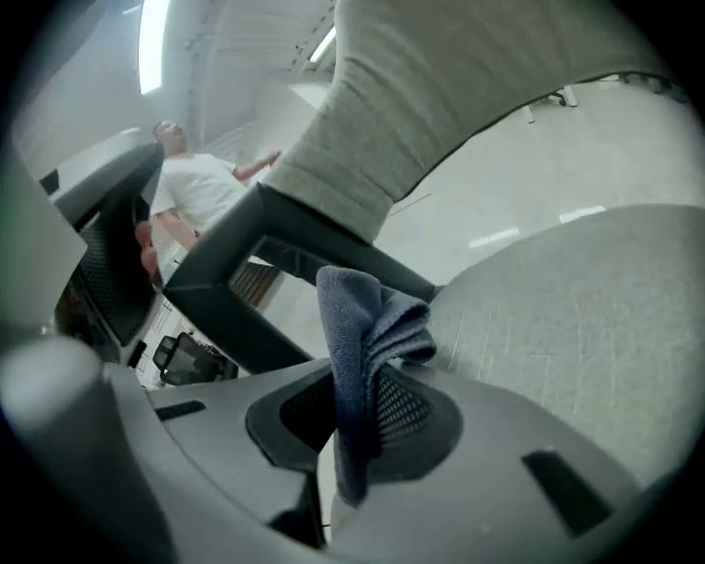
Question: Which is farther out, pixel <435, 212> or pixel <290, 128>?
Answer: Pixel <290, 128>

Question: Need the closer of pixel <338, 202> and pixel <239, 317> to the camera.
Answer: Pixel <239, 317>

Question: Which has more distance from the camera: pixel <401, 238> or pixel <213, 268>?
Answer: Pixel <401, 238>

